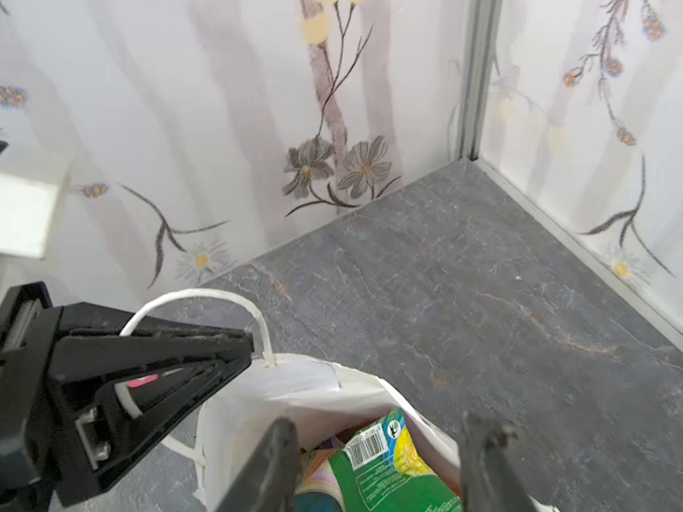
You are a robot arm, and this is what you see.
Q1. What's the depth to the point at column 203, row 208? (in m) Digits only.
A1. 0.63

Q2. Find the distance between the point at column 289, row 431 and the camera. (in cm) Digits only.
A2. 9

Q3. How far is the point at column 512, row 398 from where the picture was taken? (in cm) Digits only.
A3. 53

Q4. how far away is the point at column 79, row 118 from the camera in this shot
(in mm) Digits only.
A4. 478

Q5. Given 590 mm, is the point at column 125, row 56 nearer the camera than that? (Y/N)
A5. Y

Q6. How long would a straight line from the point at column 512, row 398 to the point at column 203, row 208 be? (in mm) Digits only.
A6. 456

